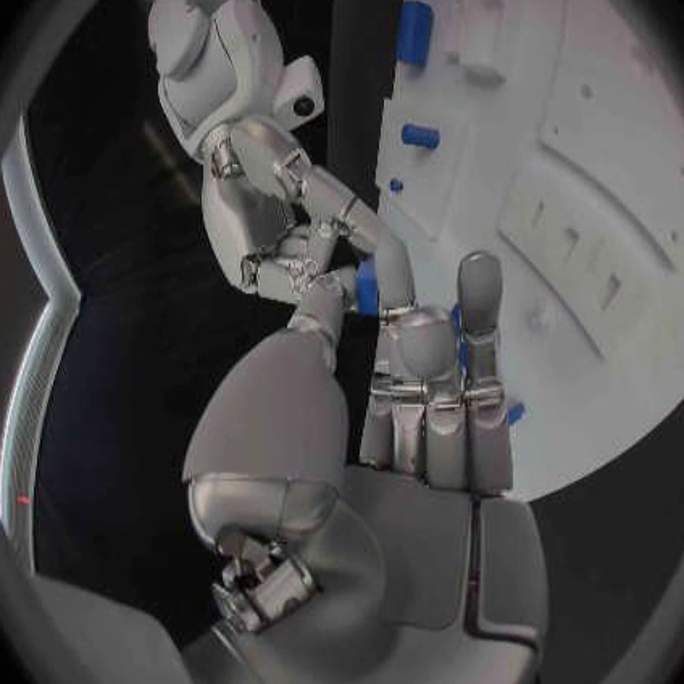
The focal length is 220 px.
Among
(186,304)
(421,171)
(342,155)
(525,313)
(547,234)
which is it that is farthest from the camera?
(186,304)

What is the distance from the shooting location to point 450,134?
15.8cm

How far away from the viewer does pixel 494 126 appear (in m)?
0.122

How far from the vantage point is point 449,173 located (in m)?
0.176

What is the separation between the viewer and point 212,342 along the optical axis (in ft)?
2.676

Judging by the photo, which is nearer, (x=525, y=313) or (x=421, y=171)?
(x=525, y=313)

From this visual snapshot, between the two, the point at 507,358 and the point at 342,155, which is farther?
the point at 342,155

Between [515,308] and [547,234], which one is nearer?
[547,234]

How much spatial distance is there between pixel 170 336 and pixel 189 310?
136 millimetres

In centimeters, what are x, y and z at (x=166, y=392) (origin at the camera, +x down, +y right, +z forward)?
(15.2, -67.0, 68.8)

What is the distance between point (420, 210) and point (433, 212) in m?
0.023

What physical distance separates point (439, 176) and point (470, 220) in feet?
0.162

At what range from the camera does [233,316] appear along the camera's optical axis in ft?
2.925

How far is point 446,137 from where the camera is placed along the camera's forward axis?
0.164m

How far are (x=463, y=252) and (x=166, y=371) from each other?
999 mm

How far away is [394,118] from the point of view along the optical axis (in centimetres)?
22.5

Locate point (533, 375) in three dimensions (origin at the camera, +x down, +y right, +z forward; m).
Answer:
(0.023, 0.164, 0.145)

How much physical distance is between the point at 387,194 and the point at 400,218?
4.0cm

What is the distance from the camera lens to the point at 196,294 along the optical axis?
0.956 m

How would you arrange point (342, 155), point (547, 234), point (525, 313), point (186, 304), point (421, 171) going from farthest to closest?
1. point (186, 304)
2. point (342, 155)
3. point (421, 171)
4. point (525, 313)
5. point (547, 234)

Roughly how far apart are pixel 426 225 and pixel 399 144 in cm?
9.5

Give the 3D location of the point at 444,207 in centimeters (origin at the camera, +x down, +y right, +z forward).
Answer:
(-11.4, 10.6, 20.0)

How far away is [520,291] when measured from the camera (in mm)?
145
